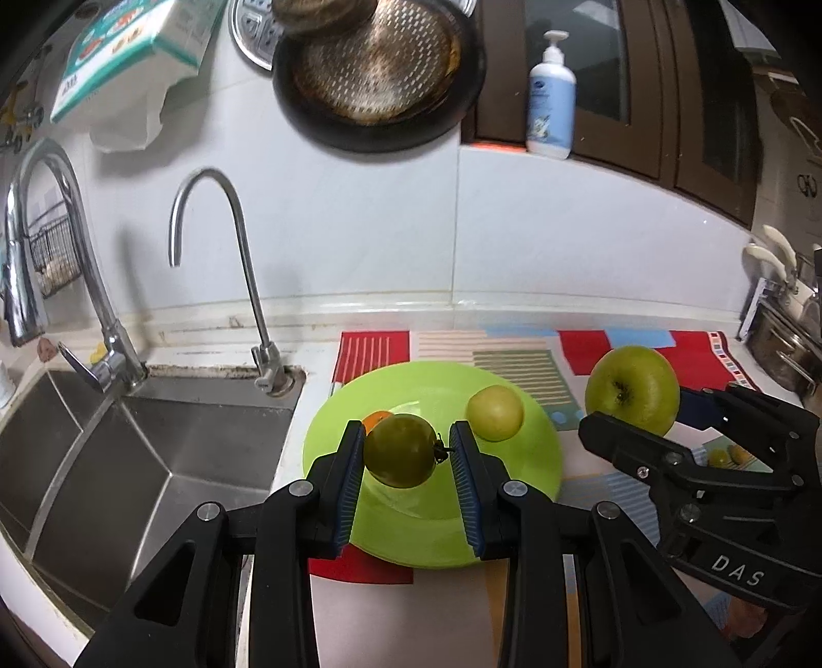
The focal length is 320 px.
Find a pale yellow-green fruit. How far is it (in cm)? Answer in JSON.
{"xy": [494, 414], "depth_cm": 24.8}
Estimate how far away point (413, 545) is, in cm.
18.2
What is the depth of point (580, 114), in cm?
30.6
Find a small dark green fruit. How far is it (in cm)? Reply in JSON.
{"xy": [401, 451], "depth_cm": 10.3}
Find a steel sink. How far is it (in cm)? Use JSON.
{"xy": [154, 463], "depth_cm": 25.8}
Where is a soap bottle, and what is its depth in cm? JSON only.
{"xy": [553, 103], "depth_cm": 25.9}
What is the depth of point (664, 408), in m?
0.09
